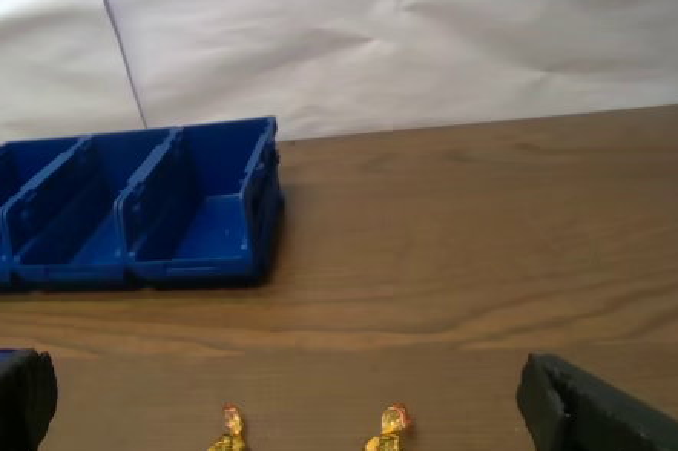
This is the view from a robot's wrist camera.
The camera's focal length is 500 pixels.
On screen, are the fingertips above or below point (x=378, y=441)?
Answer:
above
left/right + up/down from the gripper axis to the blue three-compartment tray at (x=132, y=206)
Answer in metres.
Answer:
0.127 m to the left, 0.112 m down
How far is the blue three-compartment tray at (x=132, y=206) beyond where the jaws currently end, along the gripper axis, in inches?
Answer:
10.3 in
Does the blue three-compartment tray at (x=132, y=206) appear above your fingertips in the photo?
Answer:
yes
